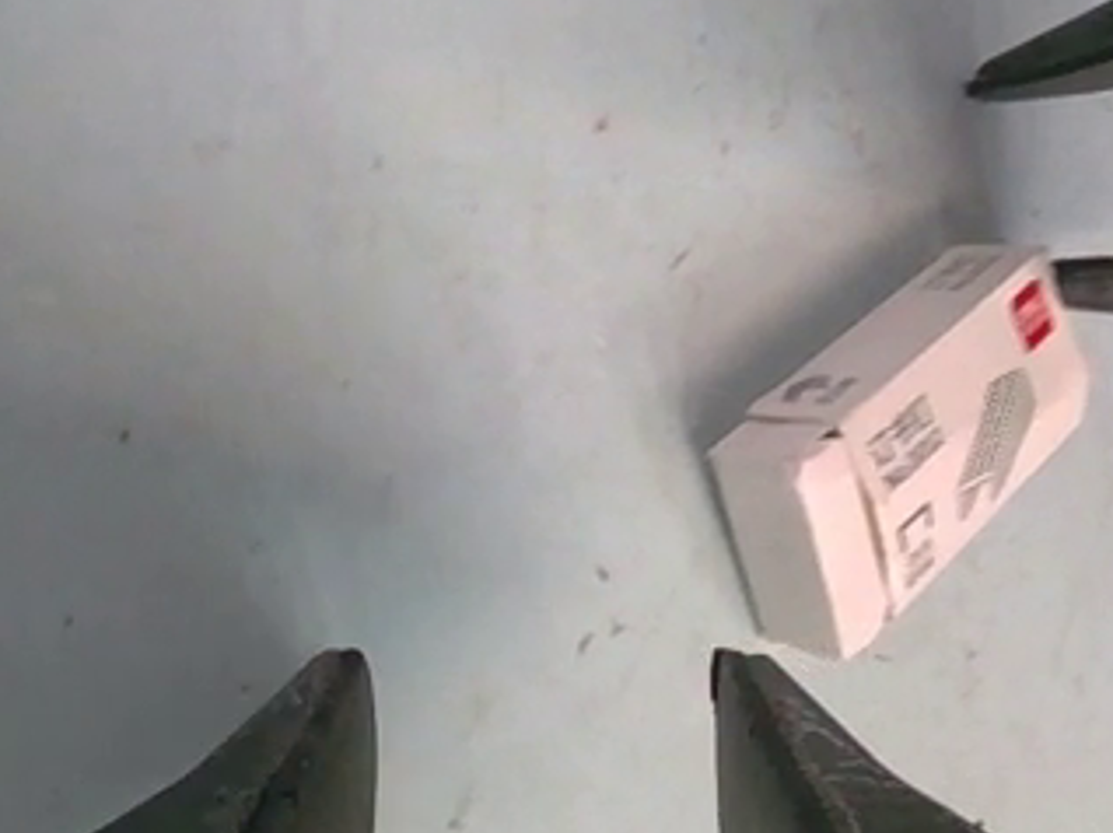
- Looking at the small white staple box, how wide is it?
Options: 68 millimetres | 142 millimetres | 16 millimetres | 32 millimetres
- 32 millimetres
- Estimate how far from the lens the small white staple box is.
Options: 610 millimetres | 102 millimetres | 337 millimetres | 186 millimetres
- 186 millimetres
